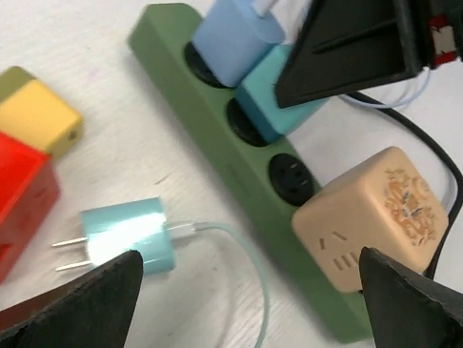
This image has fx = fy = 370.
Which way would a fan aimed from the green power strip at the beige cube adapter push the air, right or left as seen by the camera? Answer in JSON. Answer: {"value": "right"}
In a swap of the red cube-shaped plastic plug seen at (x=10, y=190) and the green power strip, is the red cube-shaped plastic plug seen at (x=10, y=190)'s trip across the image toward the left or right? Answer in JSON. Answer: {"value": "right"}
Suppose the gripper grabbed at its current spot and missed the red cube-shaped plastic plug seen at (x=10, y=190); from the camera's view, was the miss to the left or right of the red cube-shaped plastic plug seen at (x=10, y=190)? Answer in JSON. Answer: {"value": "right"}
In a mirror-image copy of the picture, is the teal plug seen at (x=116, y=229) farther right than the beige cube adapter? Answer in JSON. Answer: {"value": "yes"}
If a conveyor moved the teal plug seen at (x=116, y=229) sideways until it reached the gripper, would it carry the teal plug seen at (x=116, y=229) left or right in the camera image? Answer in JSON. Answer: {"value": "right"}
